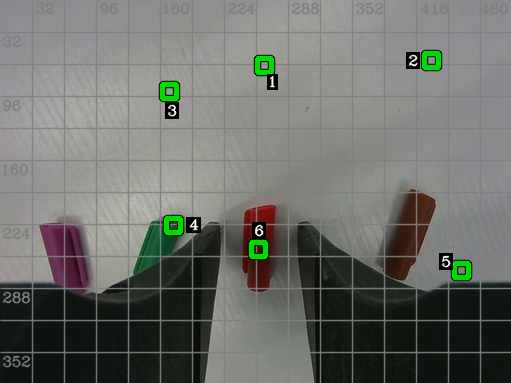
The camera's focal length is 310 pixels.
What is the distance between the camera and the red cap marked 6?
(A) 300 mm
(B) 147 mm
B

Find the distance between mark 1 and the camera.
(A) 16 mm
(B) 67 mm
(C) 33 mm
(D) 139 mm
D

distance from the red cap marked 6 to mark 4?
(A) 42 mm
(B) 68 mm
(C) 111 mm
A

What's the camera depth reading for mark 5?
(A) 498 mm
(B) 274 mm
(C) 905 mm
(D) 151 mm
D

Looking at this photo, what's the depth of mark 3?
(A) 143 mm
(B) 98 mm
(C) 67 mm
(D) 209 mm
A

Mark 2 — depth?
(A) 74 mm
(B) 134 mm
B

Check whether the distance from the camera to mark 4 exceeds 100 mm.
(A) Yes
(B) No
A

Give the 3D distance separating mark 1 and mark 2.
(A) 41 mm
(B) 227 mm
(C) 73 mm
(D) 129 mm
C

